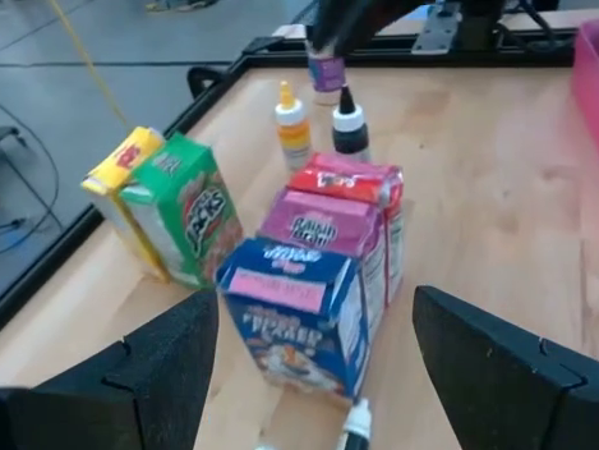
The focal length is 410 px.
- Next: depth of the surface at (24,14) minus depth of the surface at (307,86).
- 4280 millimetres.
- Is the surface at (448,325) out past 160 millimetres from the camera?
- No.
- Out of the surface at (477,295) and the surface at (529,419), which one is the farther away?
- The surface at (477,295).
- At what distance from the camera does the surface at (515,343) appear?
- 74 millimetres.
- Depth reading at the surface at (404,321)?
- 327 millimetres.
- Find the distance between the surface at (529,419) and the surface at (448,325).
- 25 millimetres.
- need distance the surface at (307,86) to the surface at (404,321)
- 428 millimetres.
